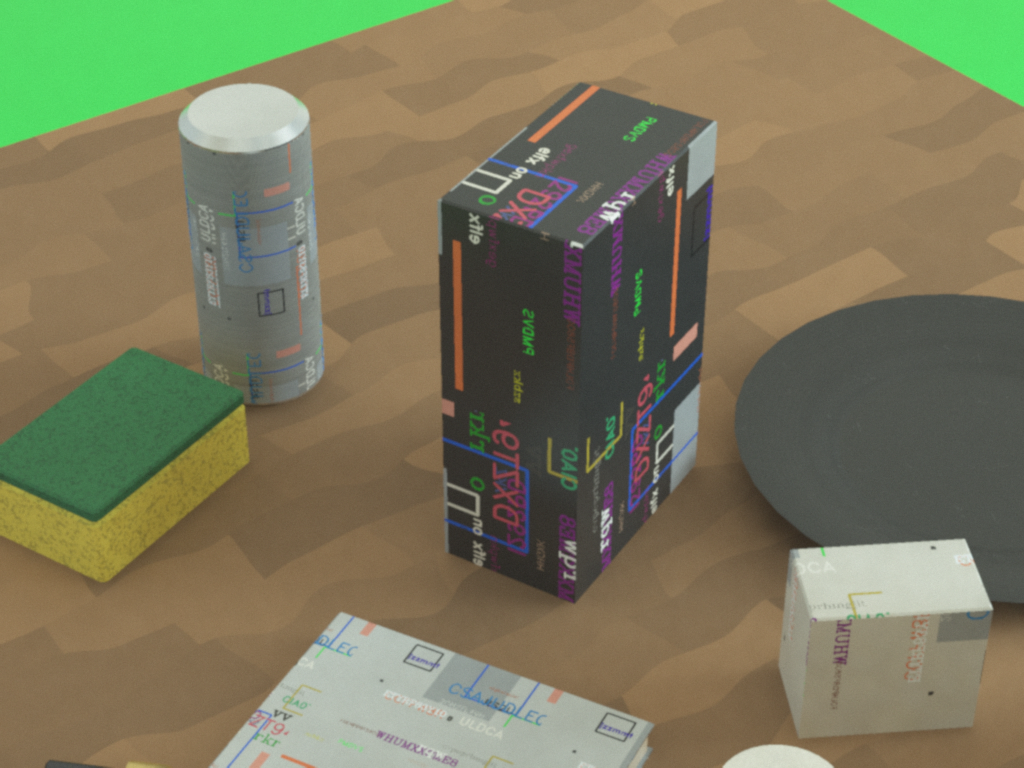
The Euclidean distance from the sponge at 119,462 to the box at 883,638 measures 30.5 cm.
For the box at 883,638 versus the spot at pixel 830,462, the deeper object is the spot at pixel 830,462.
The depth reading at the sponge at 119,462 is 86.9 cm.
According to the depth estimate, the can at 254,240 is 90.5 cm from the camera.
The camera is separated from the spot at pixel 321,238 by 106.9 cm.
